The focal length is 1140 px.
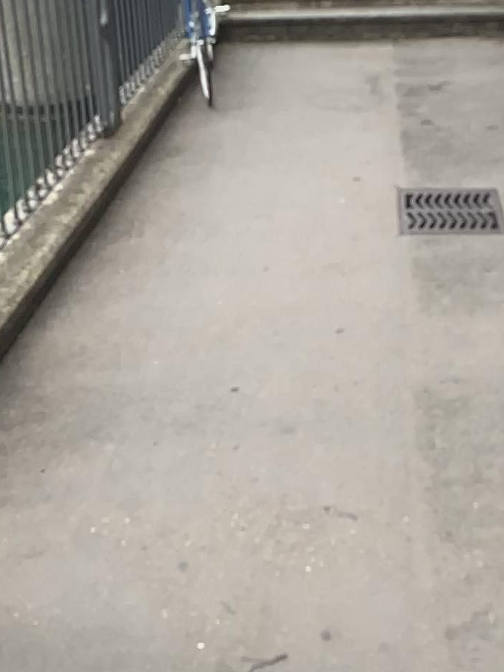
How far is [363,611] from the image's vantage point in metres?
2.34

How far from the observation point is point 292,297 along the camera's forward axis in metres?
3.82

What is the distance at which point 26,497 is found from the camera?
278 cm

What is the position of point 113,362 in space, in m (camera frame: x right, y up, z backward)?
(-0.41, -0.08, -3.43)

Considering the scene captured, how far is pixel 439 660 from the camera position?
2199 millimetres

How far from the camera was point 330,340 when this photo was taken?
350 cm

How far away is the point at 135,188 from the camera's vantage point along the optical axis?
495 cm

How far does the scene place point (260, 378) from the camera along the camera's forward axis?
130 inches

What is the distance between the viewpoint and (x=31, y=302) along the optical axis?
12.8 feet

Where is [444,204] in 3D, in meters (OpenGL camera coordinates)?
(0.78, 0.53, -4.57)

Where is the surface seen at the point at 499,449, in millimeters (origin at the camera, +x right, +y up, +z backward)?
(623, -285, -2885)

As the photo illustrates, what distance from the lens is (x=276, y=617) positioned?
2339mm
